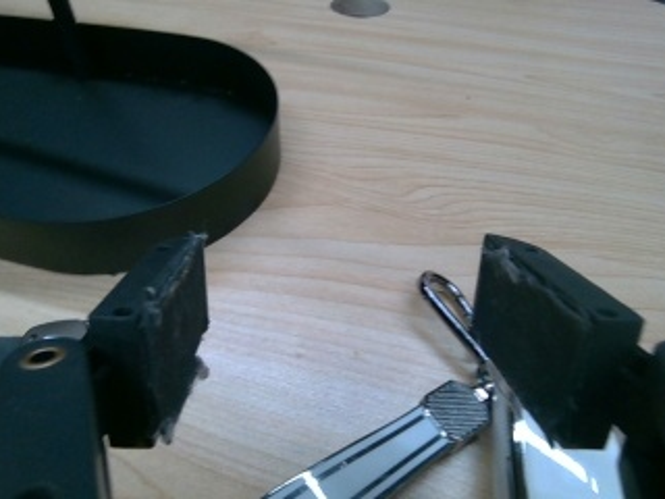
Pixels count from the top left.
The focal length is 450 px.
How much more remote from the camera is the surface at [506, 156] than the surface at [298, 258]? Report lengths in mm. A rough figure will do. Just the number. 54
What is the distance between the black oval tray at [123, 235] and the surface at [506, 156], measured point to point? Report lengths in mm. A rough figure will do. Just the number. 190
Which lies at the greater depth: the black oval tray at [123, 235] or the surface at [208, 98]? surface at [208, 98]
